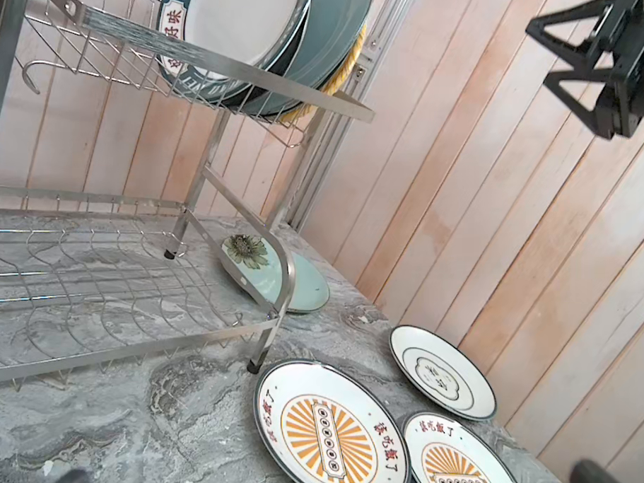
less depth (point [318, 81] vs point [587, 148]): point [318, 81]
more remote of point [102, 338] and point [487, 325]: point [487, 325]
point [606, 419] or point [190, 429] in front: point [190, 429]
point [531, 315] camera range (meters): 0.827
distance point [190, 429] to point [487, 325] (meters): 0.580
